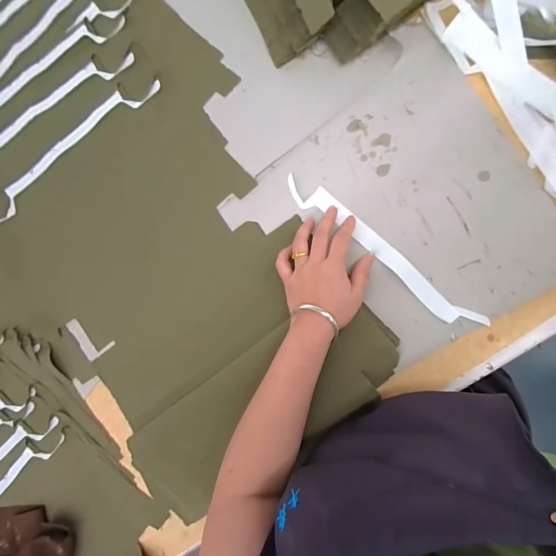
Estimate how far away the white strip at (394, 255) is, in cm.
42.3
